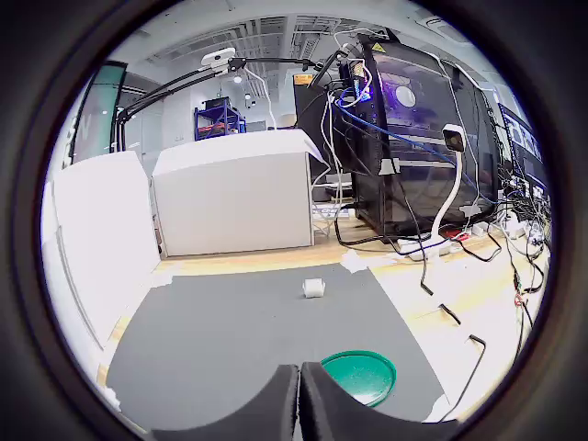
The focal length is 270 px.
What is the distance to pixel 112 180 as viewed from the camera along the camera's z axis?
1.057ft

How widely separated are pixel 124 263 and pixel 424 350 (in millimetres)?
478

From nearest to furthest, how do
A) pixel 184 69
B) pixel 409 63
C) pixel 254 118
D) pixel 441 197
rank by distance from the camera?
pixel 409 63 < pixel 441 197 < pixel 184 69 < pixel 254 118

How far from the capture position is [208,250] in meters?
0.53

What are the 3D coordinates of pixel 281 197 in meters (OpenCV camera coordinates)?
(-0.029, -0.058, 0.506)

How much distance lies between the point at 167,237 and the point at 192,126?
13.402 feet

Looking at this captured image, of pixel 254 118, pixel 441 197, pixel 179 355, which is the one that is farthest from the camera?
pixel 254 118

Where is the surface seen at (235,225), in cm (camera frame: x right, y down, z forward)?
(-12.2, -0.5, 51.8)

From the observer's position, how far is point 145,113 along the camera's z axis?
3.09 metres

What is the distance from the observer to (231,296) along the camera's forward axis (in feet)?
1.23

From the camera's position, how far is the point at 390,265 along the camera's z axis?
1.377ft

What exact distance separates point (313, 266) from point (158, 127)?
14.719ft

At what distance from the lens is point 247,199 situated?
502 mm

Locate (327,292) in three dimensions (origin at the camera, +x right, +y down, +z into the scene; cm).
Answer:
(4.4, 9.3, 36.8)

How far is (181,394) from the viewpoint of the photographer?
172 millimetres

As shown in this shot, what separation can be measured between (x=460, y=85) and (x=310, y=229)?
0.60 meters

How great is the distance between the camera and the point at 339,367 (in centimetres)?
21.7

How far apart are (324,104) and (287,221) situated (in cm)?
33.1

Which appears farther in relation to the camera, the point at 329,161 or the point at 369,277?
the point at 329,161

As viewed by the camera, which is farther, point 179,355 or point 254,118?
point 254,118

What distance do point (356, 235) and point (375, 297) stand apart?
24.5 cm

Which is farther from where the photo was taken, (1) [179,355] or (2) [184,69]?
(2) [184,69]

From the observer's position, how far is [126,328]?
0.871 feet
